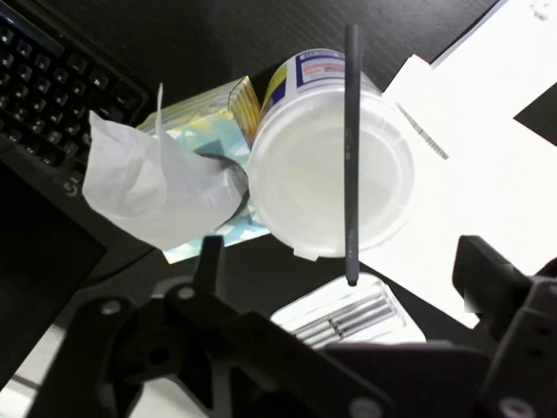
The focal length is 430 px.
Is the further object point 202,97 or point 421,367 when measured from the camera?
point 202,97

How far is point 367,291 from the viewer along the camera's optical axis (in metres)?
0.56

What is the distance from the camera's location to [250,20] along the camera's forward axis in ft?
1.35

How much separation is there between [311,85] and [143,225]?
0.444 ft

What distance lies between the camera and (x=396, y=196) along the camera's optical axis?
26.2cm

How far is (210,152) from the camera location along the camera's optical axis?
1.104 feet

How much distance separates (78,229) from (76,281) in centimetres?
6.6

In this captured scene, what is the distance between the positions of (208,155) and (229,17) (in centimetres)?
16.0

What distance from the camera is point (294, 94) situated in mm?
267

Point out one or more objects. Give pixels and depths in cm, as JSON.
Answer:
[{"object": "slim black pen-like stick", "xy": [351, 145], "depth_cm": 23.6}]

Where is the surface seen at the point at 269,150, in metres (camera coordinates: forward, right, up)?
(0.258, -0.006, 0.035)

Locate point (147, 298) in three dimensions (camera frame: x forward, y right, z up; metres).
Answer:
(0.576, -0.179, -0.122)

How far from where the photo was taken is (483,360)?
0.311ft

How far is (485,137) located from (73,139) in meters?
0.43

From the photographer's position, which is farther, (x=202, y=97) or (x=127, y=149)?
(x=202, y=97)

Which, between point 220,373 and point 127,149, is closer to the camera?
point 220,373

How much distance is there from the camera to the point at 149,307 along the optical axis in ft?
0.38

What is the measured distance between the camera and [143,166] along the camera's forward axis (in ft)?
0.86
